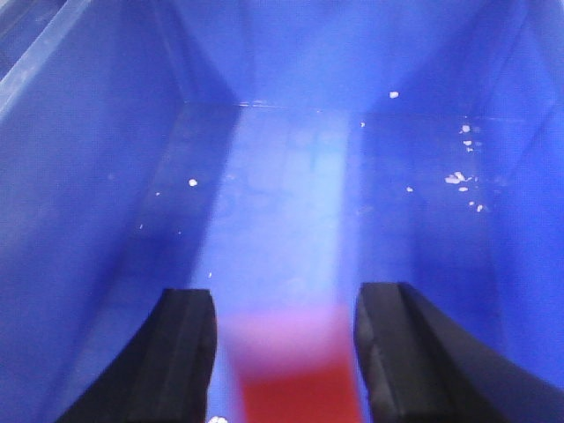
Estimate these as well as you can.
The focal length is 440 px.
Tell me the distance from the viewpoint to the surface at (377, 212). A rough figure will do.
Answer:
about 39 cm
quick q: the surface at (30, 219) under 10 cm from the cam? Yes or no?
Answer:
no
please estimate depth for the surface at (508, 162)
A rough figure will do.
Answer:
about 36 cm
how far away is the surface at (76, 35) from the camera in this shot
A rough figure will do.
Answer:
about 30 cm
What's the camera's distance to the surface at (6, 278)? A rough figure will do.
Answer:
about 25 cm
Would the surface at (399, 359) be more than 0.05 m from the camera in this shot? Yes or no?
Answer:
yes
